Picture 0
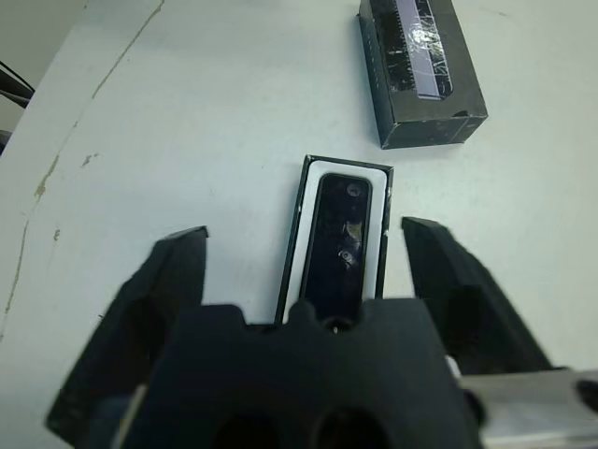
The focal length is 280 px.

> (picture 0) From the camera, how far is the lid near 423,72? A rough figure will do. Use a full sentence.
The camera is separated from the lid near 423,72 by 16 cm.
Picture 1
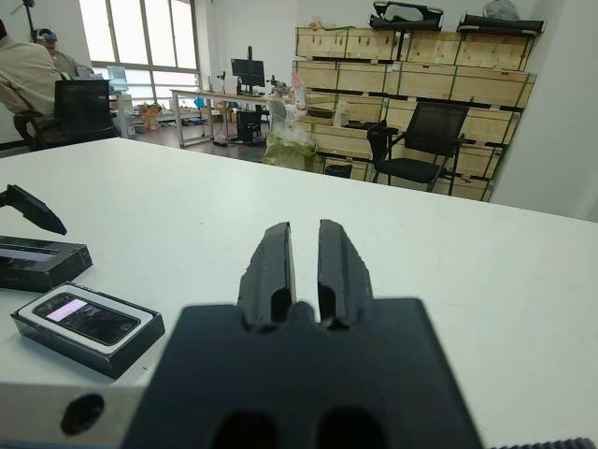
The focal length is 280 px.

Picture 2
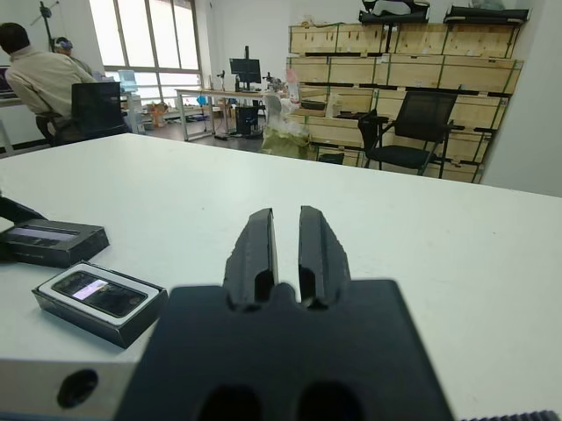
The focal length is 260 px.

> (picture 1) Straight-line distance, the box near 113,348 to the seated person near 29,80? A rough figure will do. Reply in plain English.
Straight-line distance, the box near 113,348 to the seated person near 29,80: 260 cm.
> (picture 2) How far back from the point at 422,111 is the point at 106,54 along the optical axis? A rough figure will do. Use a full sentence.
Relative to the point at 422,111, the point at 106,54 is further back by 179 cm.
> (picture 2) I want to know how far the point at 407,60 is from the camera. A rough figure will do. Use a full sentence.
Along the camera's viewing axis, the point at 407,60 is 227 cm out.
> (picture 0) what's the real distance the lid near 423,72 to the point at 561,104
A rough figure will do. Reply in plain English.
Straight-line distance, the lid near 423,72 to the point at 561,104: 11 cm.
